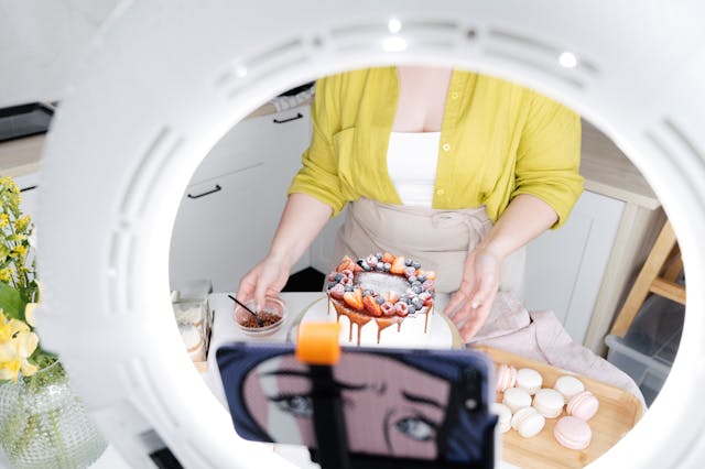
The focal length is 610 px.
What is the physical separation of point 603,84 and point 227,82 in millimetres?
180

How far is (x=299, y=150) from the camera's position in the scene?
2422mm

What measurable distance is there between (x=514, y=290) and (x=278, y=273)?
0.65m

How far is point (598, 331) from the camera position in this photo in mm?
2055

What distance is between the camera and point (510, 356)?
1.00 m

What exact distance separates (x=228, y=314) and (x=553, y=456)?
1.99 feet

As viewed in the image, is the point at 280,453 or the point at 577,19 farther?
the point at 280,453

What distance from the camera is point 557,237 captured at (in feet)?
6.48

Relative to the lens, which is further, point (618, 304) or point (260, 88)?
point (618, 304)

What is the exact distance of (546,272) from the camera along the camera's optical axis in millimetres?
2055

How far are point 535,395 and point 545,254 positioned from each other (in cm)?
117

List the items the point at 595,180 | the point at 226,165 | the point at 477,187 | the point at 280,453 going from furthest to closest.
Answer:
the point at 226,165
the point at 595,180
the point at 477,187
the point at 280,453

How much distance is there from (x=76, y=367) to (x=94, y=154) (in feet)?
0.48

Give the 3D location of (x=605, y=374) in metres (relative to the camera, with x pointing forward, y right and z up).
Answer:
(1.00, 0.41, -0.23)

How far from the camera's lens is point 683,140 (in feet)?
0.96

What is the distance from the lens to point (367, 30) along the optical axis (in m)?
0.29

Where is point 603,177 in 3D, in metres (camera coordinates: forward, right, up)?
(1.86, 0.76, 0.17)

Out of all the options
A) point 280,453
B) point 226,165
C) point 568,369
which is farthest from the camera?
point 226,165

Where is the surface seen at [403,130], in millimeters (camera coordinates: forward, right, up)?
(1244, 104, 212)

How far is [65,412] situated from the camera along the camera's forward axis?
723mm

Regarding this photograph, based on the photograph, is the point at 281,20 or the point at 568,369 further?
the point at 568,369

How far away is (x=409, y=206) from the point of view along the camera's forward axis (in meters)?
1.33

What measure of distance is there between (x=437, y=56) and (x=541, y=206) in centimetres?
96
